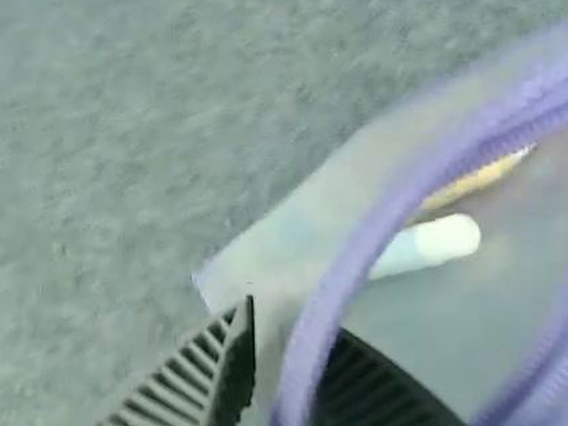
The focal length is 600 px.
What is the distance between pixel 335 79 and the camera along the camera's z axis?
35.7 cm

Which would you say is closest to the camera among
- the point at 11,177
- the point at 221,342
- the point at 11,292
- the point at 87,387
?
the point at 221,342

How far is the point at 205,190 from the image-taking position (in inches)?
12.92

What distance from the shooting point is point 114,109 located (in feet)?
1.172

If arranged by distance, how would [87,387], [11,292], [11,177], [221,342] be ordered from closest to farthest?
[221,342] → [87,387] → [11,292] → [11,177]

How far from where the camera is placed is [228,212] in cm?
32.1

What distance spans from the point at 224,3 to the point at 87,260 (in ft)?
0.613

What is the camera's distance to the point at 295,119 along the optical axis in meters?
0.346

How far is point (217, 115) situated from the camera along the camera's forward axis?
35.1 centimetres

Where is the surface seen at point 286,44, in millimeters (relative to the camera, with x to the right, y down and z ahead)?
(1, -103, 372)

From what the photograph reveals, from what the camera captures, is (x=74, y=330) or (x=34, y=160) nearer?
(x=74, y=330)

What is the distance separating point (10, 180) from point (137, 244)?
0.085 metres

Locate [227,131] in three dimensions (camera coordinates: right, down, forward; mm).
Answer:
(-32, -46, 345)

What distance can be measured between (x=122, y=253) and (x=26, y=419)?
0.088m

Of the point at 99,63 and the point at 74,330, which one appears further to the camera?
the point at 99,63

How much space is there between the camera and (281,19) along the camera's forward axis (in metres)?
0.382

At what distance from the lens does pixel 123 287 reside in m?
0.305

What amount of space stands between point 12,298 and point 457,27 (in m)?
0.294

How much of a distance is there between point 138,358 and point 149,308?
0.96 inches

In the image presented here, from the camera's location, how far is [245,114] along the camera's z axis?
35.0 centimetres

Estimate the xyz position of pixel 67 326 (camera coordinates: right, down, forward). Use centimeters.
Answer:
(-10.5, 5.5, 29.8)

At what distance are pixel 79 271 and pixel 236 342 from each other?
216mm

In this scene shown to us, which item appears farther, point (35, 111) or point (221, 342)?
point (35, 111)
